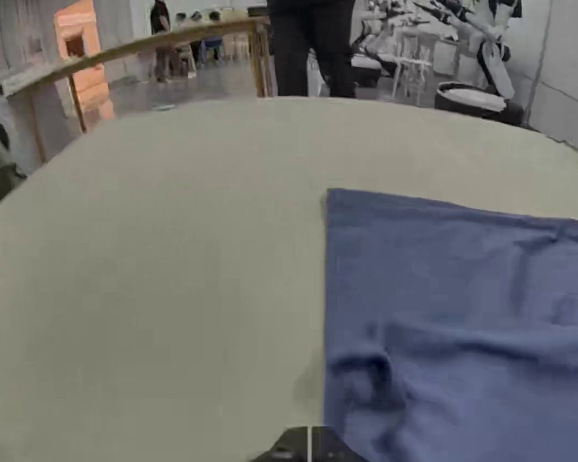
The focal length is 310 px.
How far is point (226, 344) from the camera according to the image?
20.5 centimetres

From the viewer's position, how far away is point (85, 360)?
193 millimetres

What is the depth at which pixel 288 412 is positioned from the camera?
16.4cm

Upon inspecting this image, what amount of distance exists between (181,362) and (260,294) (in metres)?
0.082

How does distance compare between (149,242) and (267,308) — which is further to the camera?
(149,242)

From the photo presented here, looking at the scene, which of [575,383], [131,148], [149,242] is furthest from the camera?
[131,148]

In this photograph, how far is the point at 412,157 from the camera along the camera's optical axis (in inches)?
18.54

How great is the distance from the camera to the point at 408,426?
6.19 inches

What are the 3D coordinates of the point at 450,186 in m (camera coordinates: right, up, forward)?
(0.224, 0.072, 0.399)

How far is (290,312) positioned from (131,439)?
0.481ft

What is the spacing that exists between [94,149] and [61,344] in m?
0.509

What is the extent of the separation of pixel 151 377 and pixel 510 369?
27.2 centimetres

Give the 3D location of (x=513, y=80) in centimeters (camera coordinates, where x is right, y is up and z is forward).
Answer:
(233.6, 178.9, 256.0)

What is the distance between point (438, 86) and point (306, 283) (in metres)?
2.476

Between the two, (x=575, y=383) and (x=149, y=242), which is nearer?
(x=575, y=383)

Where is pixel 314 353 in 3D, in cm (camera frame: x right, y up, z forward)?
(1.7, -8.4, 19.9)

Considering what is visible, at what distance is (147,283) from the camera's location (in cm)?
25.7

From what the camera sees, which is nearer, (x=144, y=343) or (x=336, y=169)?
(x=144, y=343)

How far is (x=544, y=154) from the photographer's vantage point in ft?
2.021

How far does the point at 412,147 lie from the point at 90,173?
0.560m

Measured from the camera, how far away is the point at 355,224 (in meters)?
0.317

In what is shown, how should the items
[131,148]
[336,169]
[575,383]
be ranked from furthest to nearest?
[131,148], [336,169], [575,383]

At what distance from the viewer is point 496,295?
23.5cm
